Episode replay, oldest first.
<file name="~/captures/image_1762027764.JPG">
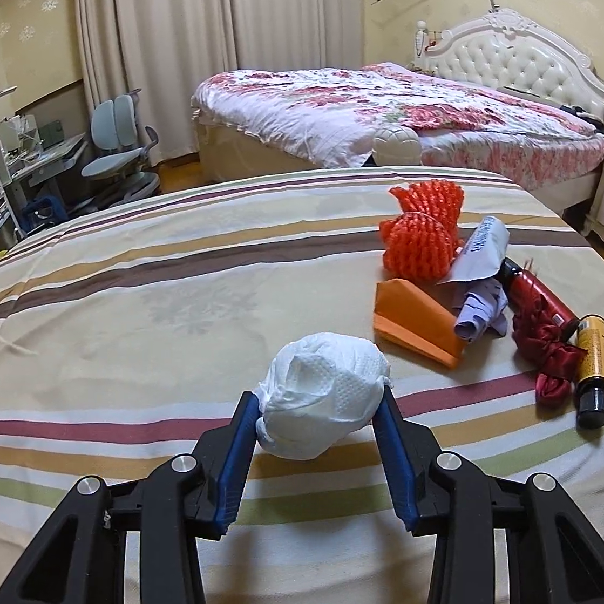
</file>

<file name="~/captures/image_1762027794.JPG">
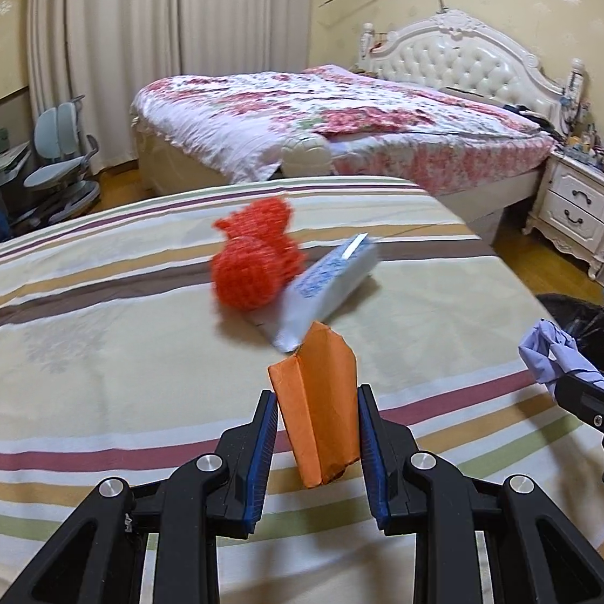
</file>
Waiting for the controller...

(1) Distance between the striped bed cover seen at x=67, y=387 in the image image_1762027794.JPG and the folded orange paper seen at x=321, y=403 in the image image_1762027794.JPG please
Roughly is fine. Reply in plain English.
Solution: The distance of the striped bed cover seen at x=67, y=387 in the image image_1762027794.JPG from the folded orange paper seen at x=321, y=403 in the image image_1762027794.JPG is about 17 cm.
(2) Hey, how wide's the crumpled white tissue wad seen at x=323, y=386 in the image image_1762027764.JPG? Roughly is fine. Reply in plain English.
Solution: The crumpled white tissue wad seen at x=323, y=386 in the image image_1762027764.JPG is approximately 5 cm in width.
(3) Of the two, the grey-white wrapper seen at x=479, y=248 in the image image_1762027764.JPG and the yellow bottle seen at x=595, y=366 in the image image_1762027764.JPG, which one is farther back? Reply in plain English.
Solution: Of the grey-white wrapper seen at x=479, y=248 in the image image_1762027764.JPG and the yellow bottle seen at x=595, y=366 in the image image_1762027764.JPG, the more remote from the camera is the grey-white wrapper.
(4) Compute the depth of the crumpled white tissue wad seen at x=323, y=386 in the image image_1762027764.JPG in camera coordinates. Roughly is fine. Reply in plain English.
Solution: Along the camera's viewing axis, the crumpled white tissue wad seen at x=323, y=386 in the image image_1762027764.JPG is 10 cm out.
